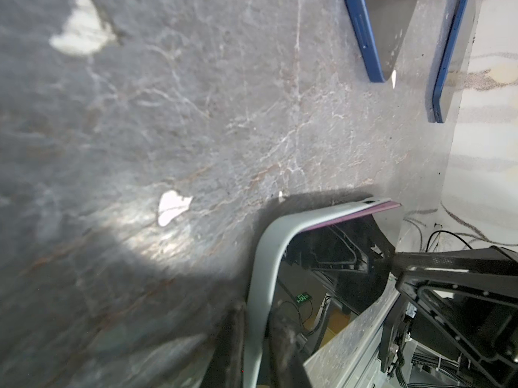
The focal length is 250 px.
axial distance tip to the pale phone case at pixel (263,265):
0.8 centimeters
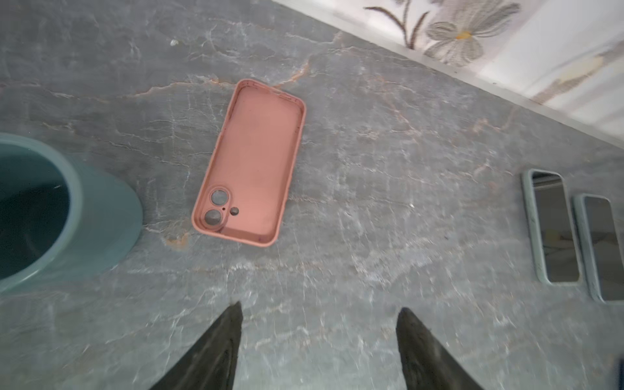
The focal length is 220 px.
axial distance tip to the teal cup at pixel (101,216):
5.0 centimeters
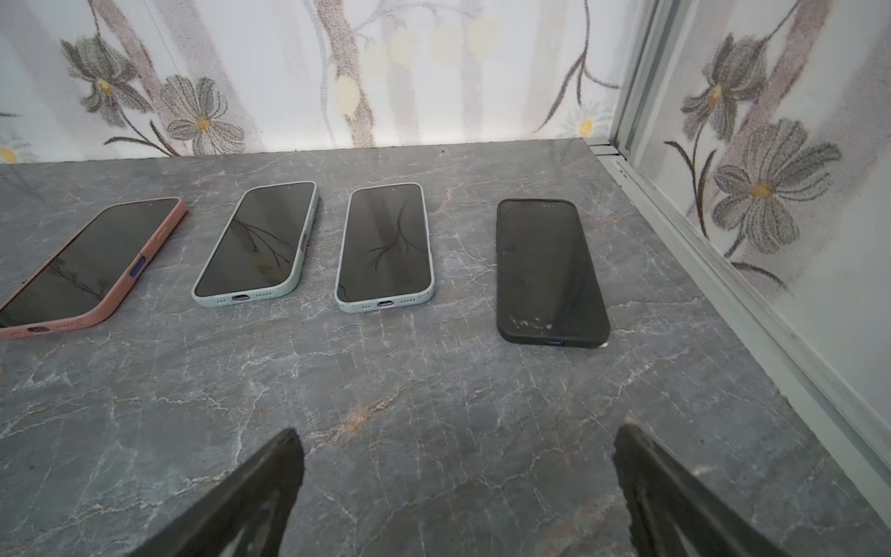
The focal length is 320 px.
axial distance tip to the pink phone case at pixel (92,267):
17.0 centimeters
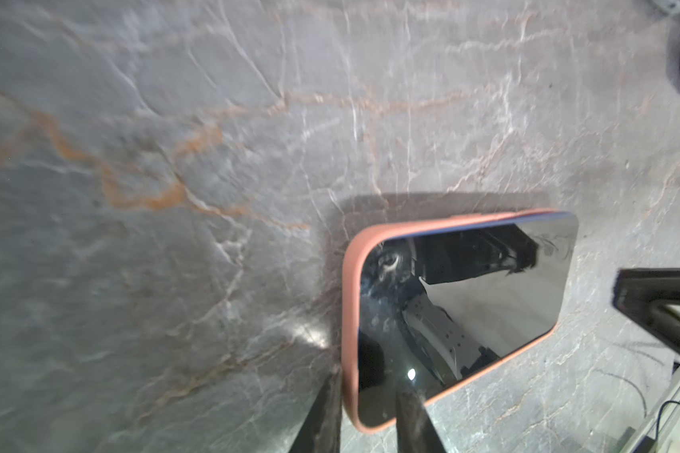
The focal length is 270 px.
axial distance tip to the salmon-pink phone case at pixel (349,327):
0.6 centimeters
